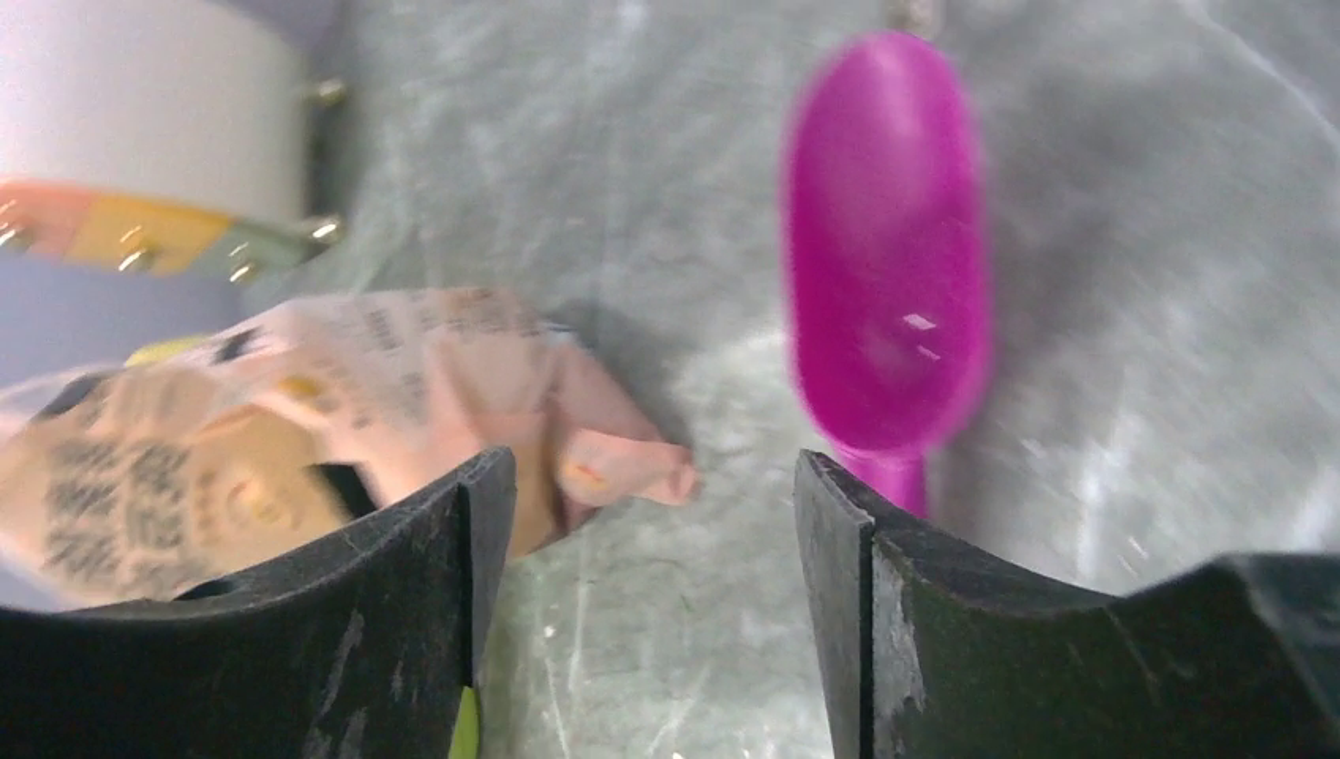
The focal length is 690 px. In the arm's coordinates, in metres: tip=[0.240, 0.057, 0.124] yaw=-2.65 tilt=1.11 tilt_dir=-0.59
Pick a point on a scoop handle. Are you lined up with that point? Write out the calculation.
Scoop handle: at (890, 473)
Going straight down, the gripper lands at: (908, 440)
Gap right in the image ≈ 0.011 m (measured parallel to the ground, though from here the point appears left of the landing spot)
Gap up in the image ≈ -0.008 m
Image right, in the arm's axes = (cos(yaw), sin(yaw)) = (cos(-2.65), sin(-2.65)) = (-0.882, -0.472)
Image up, in the arm's axes = (-sin(yaw), cos(yaw)) = (0.472, -0.882)
Move = gap right × image right + gap up × image up = 0.011 × (-0.882, -0.472) + (-0.008) × (0.472, -0.882) = (-0.013, 0.002) m
Target = tip + move = (0.240, 0.057) + (-0.013, 0.002) = (0.227, 0.059) m
Length of the move = √((-0.013)² + 0.002²) = 0.013 m
Lined up (within 0.02 m)? 0.013 < 0.02, so yes
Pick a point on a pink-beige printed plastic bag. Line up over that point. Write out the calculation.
Pink-beige printed plastic bag: at (383, 383)
Going straight down, the gripper lands at: (908, 440)
Gap right in the image ≈ -0.158 m
Gap up in the image ≈ 0.021 m
Image right, in the arm's axes = (cos(yaw), sin(yaw)) = (cos(-2.65), sin(-2.65)) = (-0.882, -0.472)
Image up, in the arm's axes = (-sin(yaw), cos(yaw)) = (0.472, -0.882)
Move = gap right × image right + gap up × image up = -0.158 × (-0.882, -0.472) + 0.021 × (0.472, -0.882) = (0.149, 0.056) m
Target = tip + move = (0.240, 0.057) + (0.149, 0.056) = (0.389, 0.113) m
Length of the move = √(0.149² + 0.056²) = 0.159 m
Lined up already (within 0.02 m)? 0.159 ≥ 0.02, so no
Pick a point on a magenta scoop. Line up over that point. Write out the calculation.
Magenta scoop: at (885, 261)
Going straight down, the gripper lands at: (908, 440)
Gap right in the image ≈ 0.003 m
Gap up in the image ≈ 0.059 m
Image right, in the arm's axes = (cos(yaw), sin(yaw)) = (cos(-2.65), sin(-2.65)) = (-0.882, -0.472)
Image up, in the arm's axes = (-sin(yaw), cos(yaw)) = (0.472, -0.882)
Move = gap right × image right + gap up × image up = 0.003 × (-0.882, -0.472) + 0.059 × (0.472, -0.882) = (0.025, -0.053) m
Target = tip + move = (0.240, 0.057) + (0.025, -0.053) = (0.265, 0.004) m
Length of the move = √(0.025² + (-0.053)²) = 0.059 m
Lined up already (within 0.02 m)? 0.059 ≥ 0.02, so no
